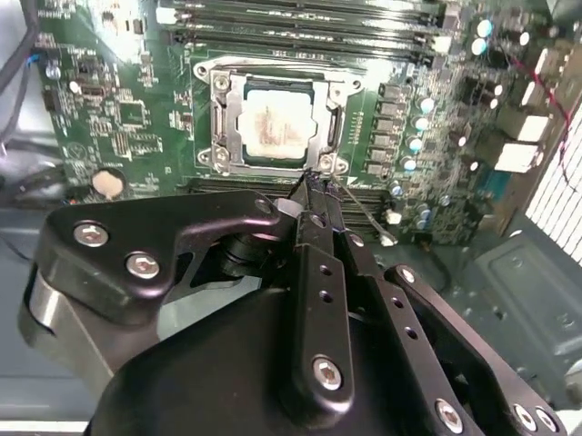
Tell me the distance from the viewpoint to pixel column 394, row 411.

6.9 cm

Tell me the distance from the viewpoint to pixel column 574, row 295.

18.4 cm

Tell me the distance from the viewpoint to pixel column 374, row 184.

25.9 cm

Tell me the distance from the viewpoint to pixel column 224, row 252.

10.7 cm

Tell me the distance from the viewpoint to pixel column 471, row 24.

20.4 cm

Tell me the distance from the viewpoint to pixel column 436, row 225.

28.0 cm

